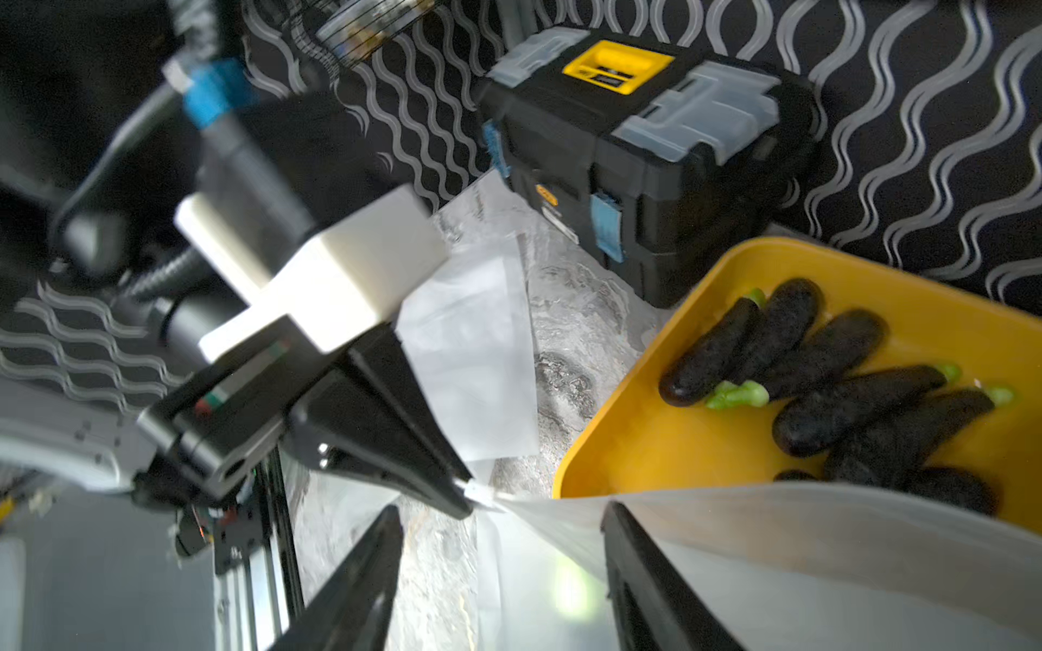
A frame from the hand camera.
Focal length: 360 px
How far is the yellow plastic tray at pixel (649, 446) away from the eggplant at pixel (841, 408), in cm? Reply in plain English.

Going straight from the yellow plastic tray at pixel (649, 446) to the eggplant at pixel (841, 408) covers 15.9 centimeters.

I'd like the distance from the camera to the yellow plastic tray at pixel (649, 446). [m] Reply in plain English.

The camera is separated from the yellow plastic tray at pixel (649, 446) by 0.373 meters.

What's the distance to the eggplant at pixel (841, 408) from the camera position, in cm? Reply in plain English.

From the lens, the eggplant at pixel (841, 408) is about 30.4 centimeters away.

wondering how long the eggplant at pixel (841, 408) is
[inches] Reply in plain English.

Lengthwise, the eggplant at pixel (841, 408) comes in at around 5.6 inches.

